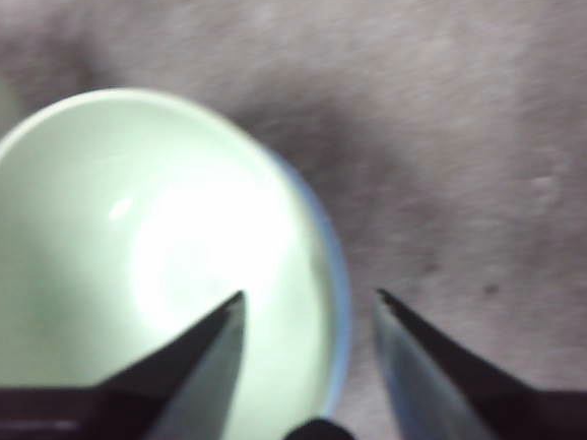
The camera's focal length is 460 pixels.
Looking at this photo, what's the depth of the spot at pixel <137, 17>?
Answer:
About 24.0 centimetres.
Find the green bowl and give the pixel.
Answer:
<131, 275>
